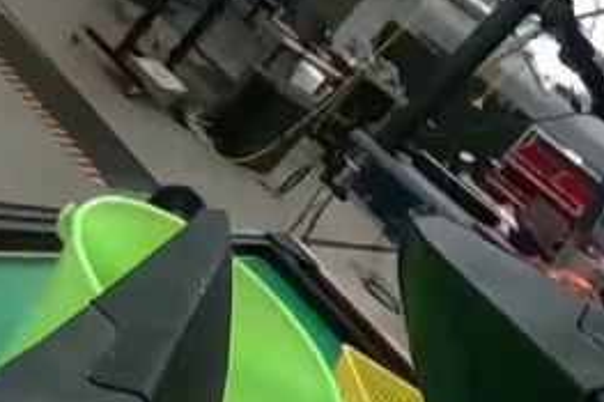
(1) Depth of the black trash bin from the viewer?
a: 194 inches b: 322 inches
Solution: a
